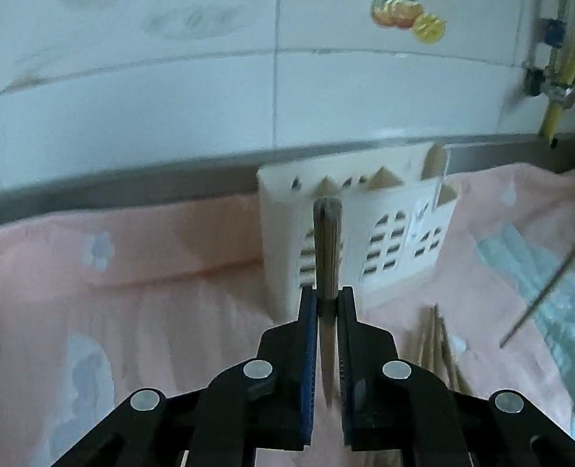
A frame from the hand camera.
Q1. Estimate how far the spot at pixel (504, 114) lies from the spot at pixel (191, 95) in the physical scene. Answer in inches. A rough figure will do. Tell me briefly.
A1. Roughly 17 inches.

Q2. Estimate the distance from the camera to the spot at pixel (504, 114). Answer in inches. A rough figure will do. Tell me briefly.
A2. Estimated at 17 inches.

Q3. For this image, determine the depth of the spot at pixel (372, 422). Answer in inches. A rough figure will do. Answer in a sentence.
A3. Its depth is about 3 inches.

